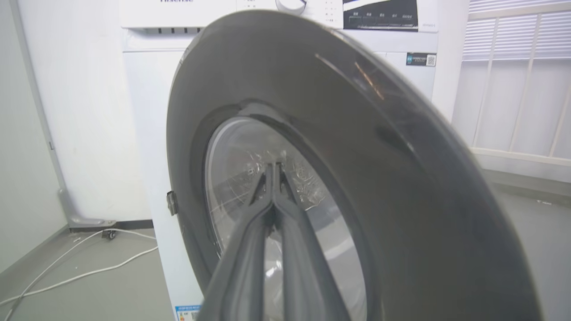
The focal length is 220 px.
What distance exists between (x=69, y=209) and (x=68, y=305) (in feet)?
1.63

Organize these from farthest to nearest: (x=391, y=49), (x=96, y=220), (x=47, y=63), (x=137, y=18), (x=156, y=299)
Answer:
(x=96, y=220)
(x=47, y=63)
(x=156, y=299)
(x=391, y=49)
(x=137, y=18)

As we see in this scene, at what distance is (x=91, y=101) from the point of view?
89.1cm

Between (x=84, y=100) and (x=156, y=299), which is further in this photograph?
(x=84, y=100)

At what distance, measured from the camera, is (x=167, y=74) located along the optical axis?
1.263 feet

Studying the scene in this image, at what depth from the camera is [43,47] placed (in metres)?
0.81

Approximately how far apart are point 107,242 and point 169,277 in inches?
29.89

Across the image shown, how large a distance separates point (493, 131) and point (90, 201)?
250.4 cm

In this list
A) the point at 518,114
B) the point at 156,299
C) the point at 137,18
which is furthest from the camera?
the point at 518,114

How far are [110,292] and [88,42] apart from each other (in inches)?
37.23

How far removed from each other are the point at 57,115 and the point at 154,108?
88.2cm

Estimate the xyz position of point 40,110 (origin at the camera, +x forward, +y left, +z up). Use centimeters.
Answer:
(87.1, 101.9, 18.5)

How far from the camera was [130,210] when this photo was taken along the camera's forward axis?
1.06m

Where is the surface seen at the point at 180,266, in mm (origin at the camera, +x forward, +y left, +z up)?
(497, 234, -260)

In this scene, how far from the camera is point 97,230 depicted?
3.394 ft

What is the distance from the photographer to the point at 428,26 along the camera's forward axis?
0.41 m

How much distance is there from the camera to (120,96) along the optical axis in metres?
0.90

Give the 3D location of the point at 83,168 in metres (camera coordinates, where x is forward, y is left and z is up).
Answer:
(0.973, 0.909, -0.067)

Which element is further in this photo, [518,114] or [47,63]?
[518,114]

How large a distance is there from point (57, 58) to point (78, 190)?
587 mm

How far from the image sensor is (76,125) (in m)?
0.92

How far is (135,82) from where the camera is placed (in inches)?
15.04
